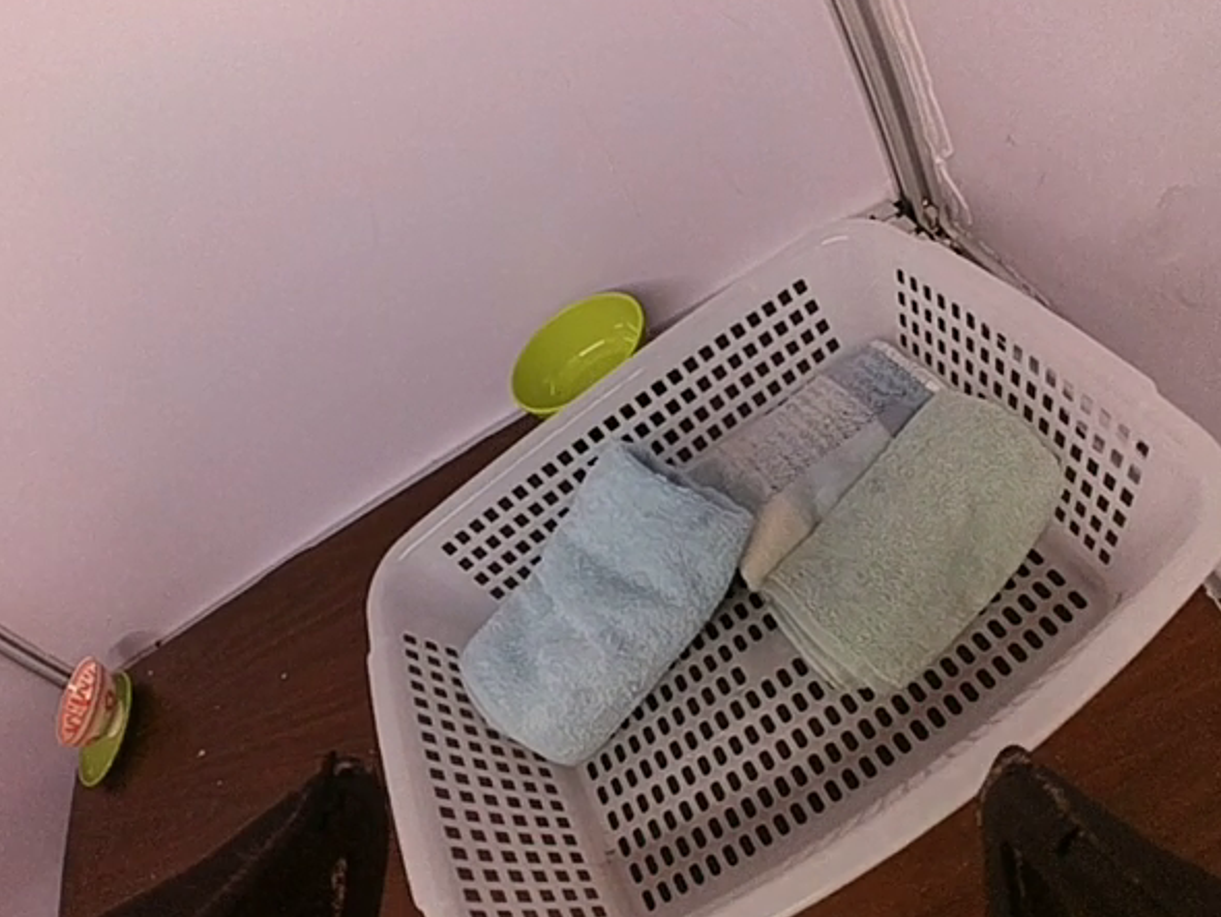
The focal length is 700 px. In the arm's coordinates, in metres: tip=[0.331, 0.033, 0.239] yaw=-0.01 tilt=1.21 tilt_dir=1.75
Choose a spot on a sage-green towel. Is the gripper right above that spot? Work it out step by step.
Sage-green towel: at (950, 510)
Spot straight below the gripper: (871, 872)
Error right in the picture: about 0.050 m
Error up in the picture: about 0.140 m
Picture right, in the arm's axes = (cos(yaw), sin(yaw)) = (cos(-0.01), sin(-0.01)) = (1.000, -0.010)
Picture up, in the arm's axes = (-sin(yaw), cos(yaw)) = (0.010, 1.000)
Move = error right * picture right + error up * picture up = 0.050 * (1.000, -0.010) + 0.140 * (0.010, 1.000) = (0.051, 0.140) m
Goal = tip + move = (0.331, 0.033) + (0.051, 0.140) = (0.382, 0.173) m
Distance to move = sqrt(0.051^2 + 0.140^2) = 0.149 m
Lined up (within 0.02 m)? 0.149 >= 0.02, so no
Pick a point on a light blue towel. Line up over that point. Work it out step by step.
Light blue towel: at (632, 576)
Spot straight below the gripper: (871, 872)
Error right in the picture: about -0.095 m
Error up in the picture: about 0.145 m
Picture right, in the arm's axes = (cos(yaw), sin(yaw)) = (cos(-0.01), sin(-0.01)) = (1.000, -0.010)
Picture up, in the arm's axes = (-sin(yaw), cos(yaw)) = (0.010, 1.000)
Move = error right * picture right + error up * picture up = -0.095 * (1.000, -0.010) + 0.145 * (0.010, 1.000) = (-0.094, 0.146) m
Goal = tip + move = (0.331, 0.033) + (-0.094, 0.146) = (0.237, 0.179) m
Distance to move = sqrt((-0.094)^2 + 0.146^2) = 0.174 m
Lined up before the move (within 0.02 m)? 0.174 >= 0.02, so no
